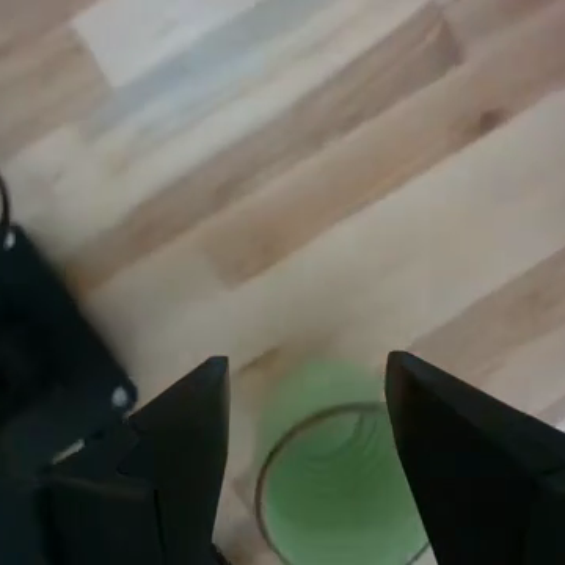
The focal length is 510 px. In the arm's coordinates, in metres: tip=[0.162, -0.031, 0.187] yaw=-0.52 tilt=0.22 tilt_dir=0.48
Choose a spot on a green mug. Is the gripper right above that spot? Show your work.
Green mug: at (336, 465)
Where the gripper would land: (236, 265)
Gap right in the image ≈ 0.060 m
Gap up in the image ≈ -0.126 m
Image right, in the arm's axes = (cos(yaw), sin(yaw)) = (cos(-0.52), sin(-0.52)) = (0.868, -0.497)
Image up, in the arm's axes = (-sin(yaw), cos(yaw)) = (0.497, 0.868)
Move = gap right × image right + gap up × image up = 0.060 × (0.868, -0.497) + (-0.126) × (0.497, 0.868) = (-0.011, -0.139) m
Target = tip + move = (0.162, -0.031) + (-0.011, -0.139) = (0.151, -0.170) m
Distance to move = √((-0.011)² + (-0.139)²) = 0.139 m
Lined up (within 0.02 m)? 0.139 ≥ 0.02, so no
